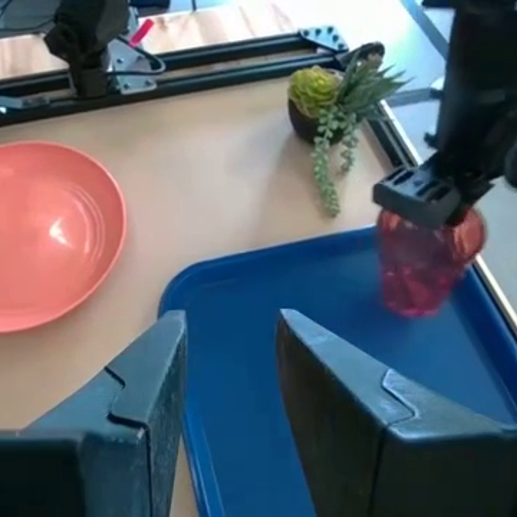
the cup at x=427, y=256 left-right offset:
0.205 metres to the right
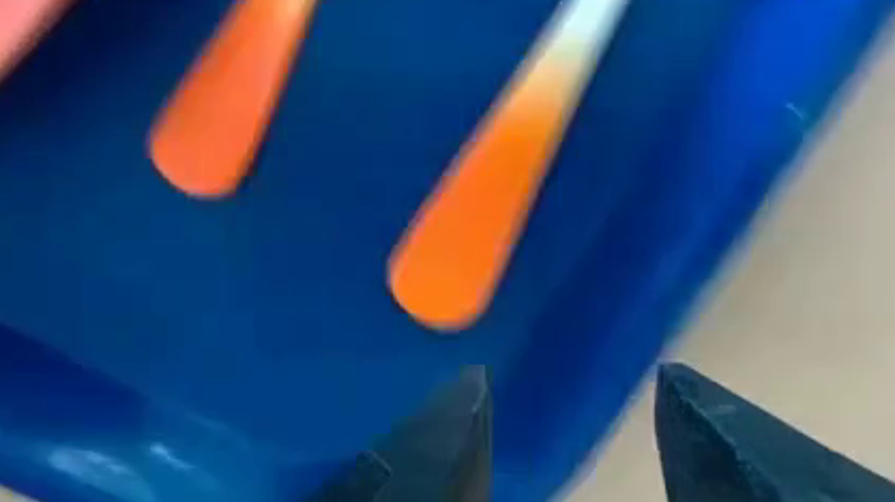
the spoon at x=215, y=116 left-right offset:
0.079 metres to the left
